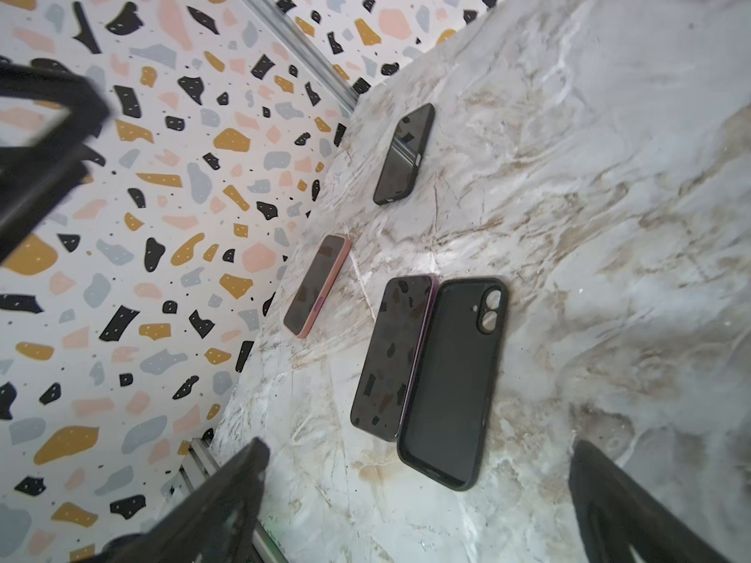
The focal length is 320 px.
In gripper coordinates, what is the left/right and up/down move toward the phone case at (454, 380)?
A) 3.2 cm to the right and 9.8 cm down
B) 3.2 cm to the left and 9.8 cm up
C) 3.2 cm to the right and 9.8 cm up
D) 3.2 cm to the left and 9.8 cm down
A
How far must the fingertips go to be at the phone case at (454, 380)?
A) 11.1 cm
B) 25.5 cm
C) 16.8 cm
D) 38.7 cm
C
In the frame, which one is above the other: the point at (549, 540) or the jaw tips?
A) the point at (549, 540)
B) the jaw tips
B
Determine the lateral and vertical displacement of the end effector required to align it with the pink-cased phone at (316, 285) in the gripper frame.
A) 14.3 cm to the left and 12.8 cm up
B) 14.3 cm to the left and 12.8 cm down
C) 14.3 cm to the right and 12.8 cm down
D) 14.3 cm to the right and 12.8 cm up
B
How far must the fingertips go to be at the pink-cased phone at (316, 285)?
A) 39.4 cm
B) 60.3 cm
A
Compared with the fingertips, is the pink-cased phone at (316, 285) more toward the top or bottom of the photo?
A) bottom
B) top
B
